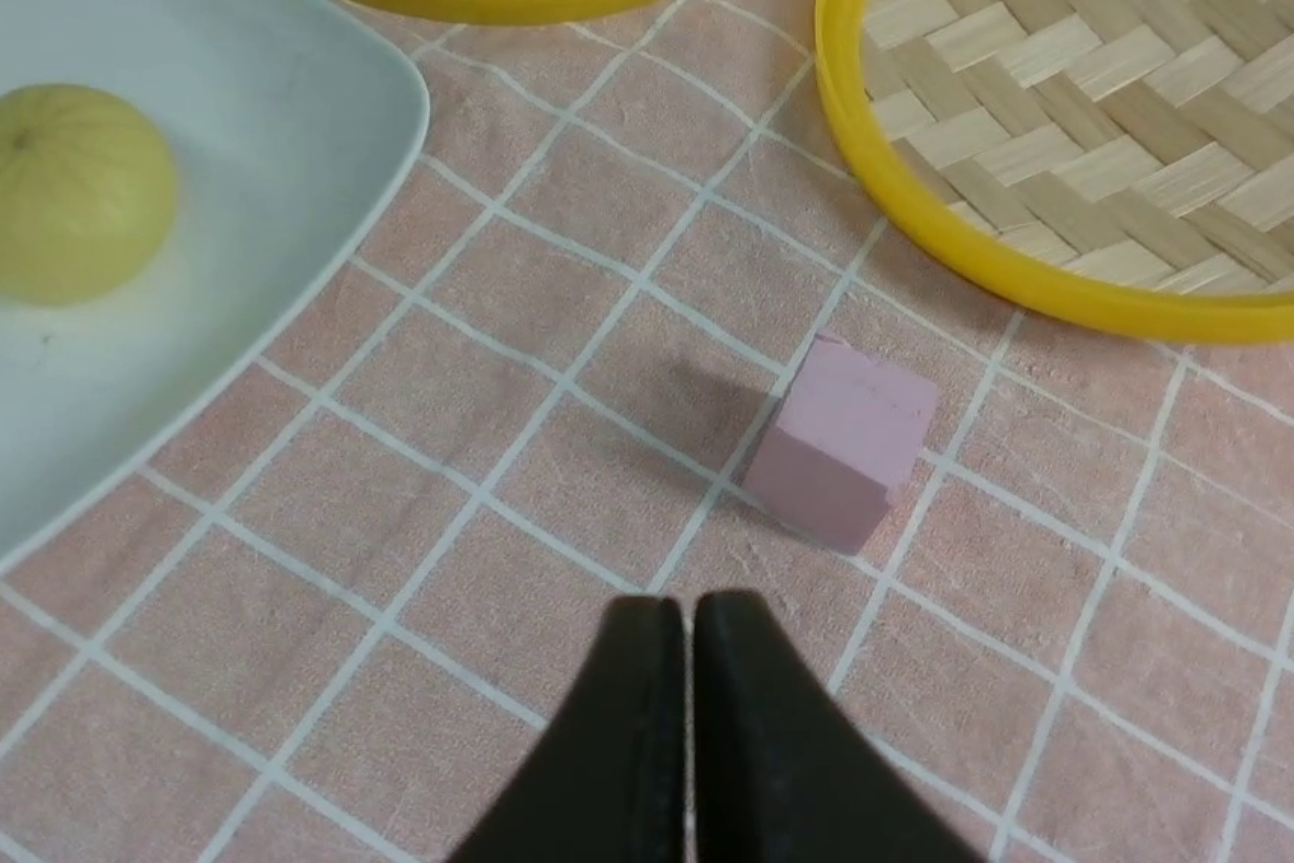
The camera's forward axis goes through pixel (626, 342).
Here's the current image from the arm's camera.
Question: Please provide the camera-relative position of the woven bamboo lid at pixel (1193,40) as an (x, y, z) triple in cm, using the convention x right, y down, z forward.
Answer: (18.4, -9.9, 44.9)

